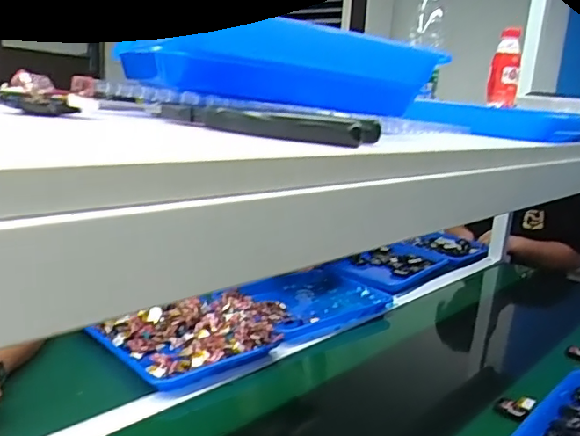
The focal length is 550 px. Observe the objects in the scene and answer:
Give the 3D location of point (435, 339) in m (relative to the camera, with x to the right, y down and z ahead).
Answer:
(0.516, 0.432, 1.947)

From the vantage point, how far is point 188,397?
80.7cm

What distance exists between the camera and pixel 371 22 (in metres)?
2.49

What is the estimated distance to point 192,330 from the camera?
974 millimetres

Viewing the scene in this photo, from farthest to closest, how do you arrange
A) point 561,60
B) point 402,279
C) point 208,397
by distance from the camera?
point 561,60
point 402,279
point 208,397

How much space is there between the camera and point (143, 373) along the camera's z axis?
0.82 metres

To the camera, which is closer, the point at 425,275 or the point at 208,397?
the point at 208,397

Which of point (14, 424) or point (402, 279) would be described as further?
point (402, 279)

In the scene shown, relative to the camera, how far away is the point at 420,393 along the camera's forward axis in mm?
1759

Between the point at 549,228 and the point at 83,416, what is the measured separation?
1775 mm

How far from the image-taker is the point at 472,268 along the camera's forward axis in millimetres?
1654

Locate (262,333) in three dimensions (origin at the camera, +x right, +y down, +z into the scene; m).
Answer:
(-0.046, 0.193, 0.915)

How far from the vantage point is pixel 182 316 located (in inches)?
39.49

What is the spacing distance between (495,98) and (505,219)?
47.1 centimetres

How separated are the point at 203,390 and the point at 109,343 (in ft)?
0.59

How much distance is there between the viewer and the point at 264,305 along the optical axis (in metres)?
1.08

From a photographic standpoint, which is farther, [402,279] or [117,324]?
[402,279]

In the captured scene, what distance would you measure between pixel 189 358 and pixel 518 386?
54.4 cm

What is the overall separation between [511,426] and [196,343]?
49.0 cm

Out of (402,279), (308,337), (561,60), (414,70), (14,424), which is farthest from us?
(561,60)

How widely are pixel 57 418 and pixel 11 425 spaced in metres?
0.06

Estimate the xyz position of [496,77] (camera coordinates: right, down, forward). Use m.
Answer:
(0.461, -0.312, 1.222)

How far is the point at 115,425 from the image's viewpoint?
28.49 inches
